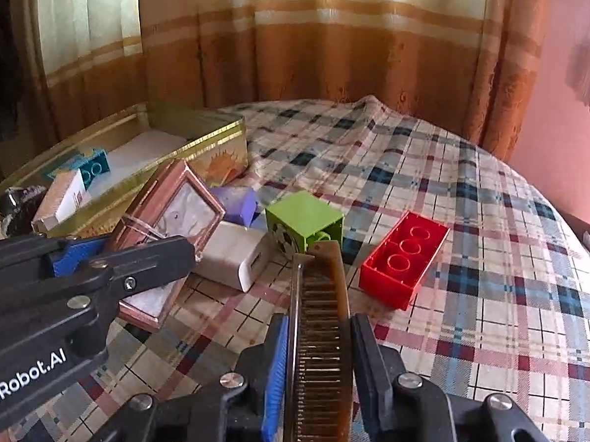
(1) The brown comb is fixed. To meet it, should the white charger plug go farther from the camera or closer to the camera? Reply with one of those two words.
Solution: Closer
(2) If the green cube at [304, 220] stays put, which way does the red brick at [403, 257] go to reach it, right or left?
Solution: Left
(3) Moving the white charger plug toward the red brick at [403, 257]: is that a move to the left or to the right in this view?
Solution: Right
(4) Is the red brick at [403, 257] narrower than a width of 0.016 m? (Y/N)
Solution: N
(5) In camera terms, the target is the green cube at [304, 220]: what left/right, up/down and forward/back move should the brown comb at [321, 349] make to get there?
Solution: Left by 0.009 m, up by 0.054 m, forward by 0.066 m
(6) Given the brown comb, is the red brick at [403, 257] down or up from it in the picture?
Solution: Up
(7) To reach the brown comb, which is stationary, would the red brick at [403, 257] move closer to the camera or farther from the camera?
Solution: Closer
